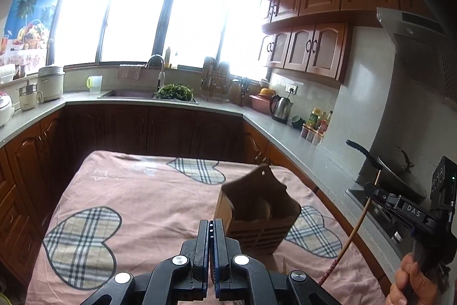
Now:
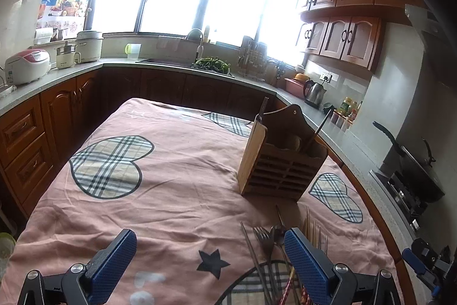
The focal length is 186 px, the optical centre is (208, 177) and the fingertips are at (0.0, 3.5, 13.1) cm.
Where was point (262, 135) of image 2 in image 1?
[229, 214]
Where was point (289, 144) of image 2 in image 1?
[259, 213]
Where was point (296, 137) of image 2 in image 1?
[265, 204]
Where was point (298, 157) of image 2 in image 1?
[269, 223]
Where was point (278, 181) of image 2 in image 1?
[251, 245]
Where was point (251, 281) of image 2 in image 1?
out of view
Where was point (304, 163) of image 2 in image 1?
[276, 226]
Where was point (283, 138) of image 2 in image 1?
[252, 203]
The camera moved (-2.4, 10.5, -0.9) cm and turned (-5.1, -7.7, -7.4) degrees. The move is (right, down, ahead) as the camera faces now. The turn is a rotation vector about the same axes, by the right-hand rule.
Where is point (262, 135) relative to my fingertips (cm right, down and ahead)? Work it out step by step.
In image 1: (229, 214)
Lens distortion: small
Corrected for the turn = (229, 214) rotated by (5.1, 7.7, 7.4) degrees = (250, 202)
Shift in y = 202 - 135 = 67 px
Pixels from centre = 202 - 177 = 25 px
Depth = (focal length · move down - pixels from centre · move ahead) / shift = (186 · 10.5 - 25 · (-0.9)) / 67 = (1953 - (-22.5)) / 67 = 1975.5 / 67 = 29.5 cm
Right of the camera ≈ 8.9 cm
Down from the camera ≈ -6.9 cm
Offset = (right, down, depth) - fingertips = (8.9, -6.9, 29.5) - (0.0, 3.5, 13.1) = (8.9, -10.4, 16.4) cm
If I closed now, would that point be between the fingertips? no
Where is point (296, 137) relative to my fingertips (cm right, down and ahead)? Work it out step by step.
In image 1: (265, 204)
Lens distortion: too large to triangulate
Depth ≈ 29.9 cm
Right of the camera ≈ 15.6 cm
Down from the camera ≈ -7.0 cm
Offset = (right, down, depth) - fingertips = (15.6, -7.0, 29.9) - (0.0, 3.5, 13.1) = (15.6, -10.5, 16.8) cm
If I closed now, would that point be between the fingertips? no
